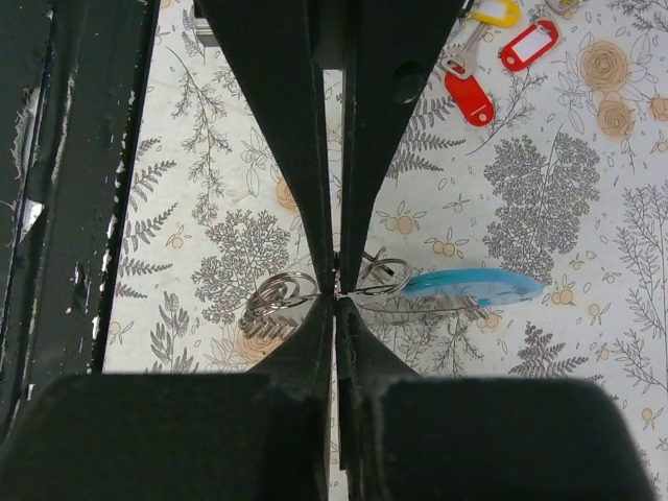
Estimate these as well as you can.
Length of the red tag near column 541, row 36 (longest side), in metres?
Approximately 0.052 meters.

Can you estimate how wide the red tag near column 541, row 36 actually is, in metres?
0.022 meters wide.

Could you estimate how far the red tag near column 541, row 36 is from the camera, in metres?
Looks like 0.303 meters.

